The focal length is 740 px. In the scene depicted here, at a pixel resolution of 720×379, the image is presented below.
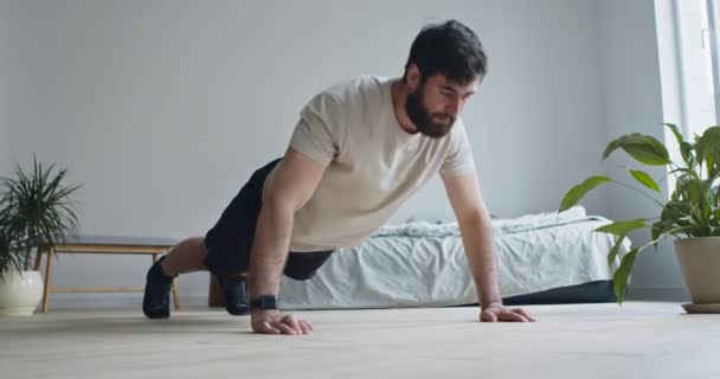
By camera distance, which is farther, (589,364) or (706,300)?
(706,300)

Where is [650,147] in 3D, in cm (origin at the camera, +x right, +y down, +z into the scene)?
(90, -13, 229)

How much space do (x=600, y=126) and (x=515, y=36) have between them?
87 centimetres

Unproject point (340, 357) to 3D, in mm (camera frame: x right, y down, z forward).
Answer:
(-28, 244, 1081)

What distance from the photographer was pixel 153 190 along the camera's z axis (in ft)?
14.9

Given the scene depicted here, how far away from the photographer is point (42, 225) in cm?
366

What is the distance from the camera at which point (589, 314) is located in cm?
231

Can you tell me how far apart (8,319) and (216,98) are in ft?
7.39

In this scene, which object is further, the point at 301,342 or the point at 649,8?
the point at 649,8

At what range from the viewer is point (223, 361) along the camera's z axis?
1044 mm

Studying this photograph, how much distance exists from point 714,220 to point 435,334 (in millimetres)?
1170

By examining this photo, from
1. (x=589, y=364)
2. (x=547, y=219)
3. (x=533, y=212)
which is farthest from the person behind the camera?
(x=533, y=212)

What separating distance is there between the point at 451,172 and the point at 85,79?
126 inches

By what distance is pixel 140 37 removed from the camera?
4652 millimetres

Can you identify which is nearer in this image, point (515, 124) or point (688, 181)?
point (688, 181)

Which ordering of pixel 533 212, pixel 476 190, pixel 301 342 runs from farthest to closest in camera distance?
1. pixel 533 212
2. pixel 476 190
3. pixel 301 342

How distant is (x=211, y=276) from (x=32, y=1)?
6.43ft

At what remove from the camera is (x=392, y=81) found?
1.88 meters

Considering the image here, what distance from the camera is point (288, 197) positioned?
172 centimetres

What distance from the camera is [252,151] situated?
15.7 ft

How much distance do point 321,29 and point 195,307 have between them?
2065 mm

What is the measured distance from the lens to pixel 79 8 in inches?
179

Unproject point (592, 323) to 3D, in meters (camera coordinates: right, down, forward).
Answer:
(0.57, 0.33, 1.81)
